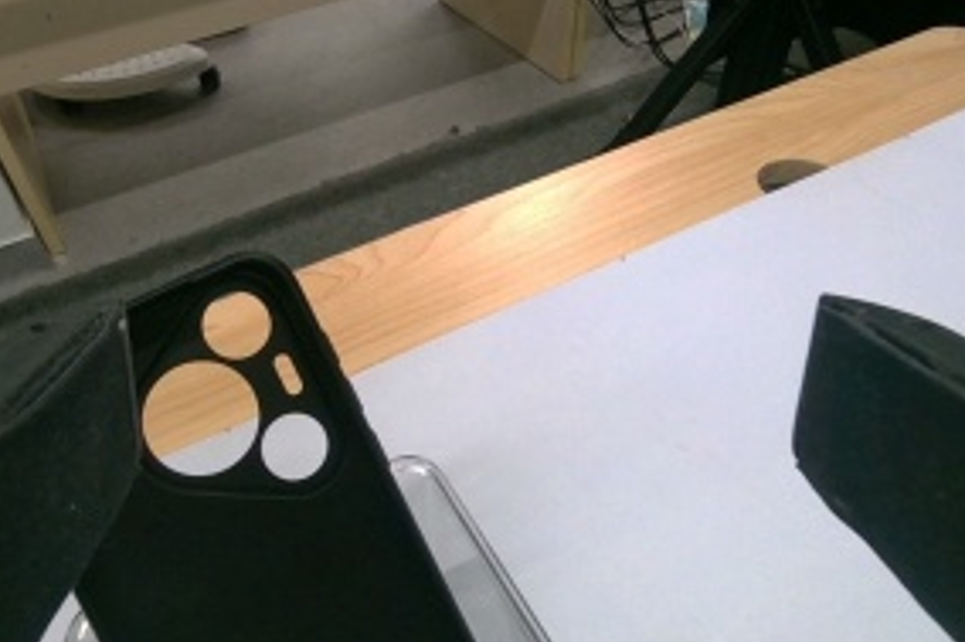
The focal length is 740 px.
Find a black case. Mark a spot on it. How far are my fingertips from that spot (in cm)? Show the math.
Where the fingertips would meet: at (448, 333), depth ≈ 11.4 cm
Black case: at (259, 585), depth ≈ 18.6 cm
Forward = object depth - fingertip depth = 18.6 - 11.4 = 7.2 cm
Right of the fingertips ≈ -4.1 cm
Down from the fingertips ≈ 6.9 cm
Straight-line distance = √(forward² + right² + down²) = √(7.2² + (-4.1)² + 6.9²) = 10.8 cm
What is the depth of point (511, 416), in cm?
29.9
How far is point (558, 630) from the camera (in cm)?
23.8
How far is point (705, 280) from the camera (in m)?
0.344
